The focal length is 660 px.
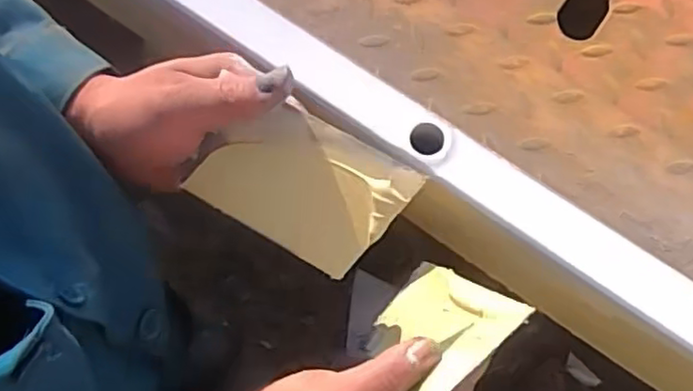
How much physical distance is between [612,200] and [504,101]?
10.5cm

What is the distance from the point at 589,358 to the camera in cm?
146.0

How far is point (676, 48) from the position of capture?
1.656 ft

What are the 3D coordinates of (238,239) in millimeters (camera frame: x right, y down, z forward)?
(-250, 101, 1520)

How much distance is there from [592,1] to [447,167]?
21.0 centimetres

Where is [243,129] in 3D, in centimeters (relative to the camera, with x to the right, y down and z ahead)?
(-5.9, -3.8, 37.6)

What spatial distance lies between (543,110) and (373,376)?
0.246m

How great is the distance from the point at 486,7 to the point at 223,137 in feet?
0.820

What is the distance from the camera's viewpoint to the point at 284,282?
4.923 feet

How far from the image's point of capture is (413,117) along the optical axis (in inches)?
16.97

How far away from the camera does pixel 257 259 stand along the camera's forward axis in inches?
59.64

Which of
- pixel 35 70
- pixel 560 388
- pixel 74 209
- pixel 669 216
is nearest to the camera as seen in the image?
pixel 74 209

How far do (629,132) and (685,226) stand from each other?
0.253 feet

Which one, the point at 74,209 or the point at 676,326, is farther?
the point at 676,326

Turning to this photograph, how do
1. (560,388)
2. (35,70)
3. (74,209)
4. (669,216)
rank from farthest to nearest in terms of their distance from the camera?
(560,388), (669,216), (35,70), (74,209)

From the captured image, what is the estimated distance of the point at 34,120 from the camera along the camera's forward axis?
34.1 centimetres

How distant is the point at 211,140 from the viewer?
383 millimetres

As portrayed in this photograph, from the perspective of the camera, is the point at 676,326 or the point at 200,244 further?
the point at 200,244

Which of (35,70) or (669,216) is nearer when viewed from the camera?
(35,70)

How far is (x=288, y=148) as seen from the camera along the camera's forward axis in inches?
14.64

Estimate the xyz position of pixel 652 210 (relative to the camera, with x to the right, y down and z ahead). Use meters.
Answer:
(0.218, 0.010, 0.470)

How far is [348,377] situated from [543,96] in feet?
0.859

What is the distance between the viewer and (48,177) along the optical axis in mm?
340
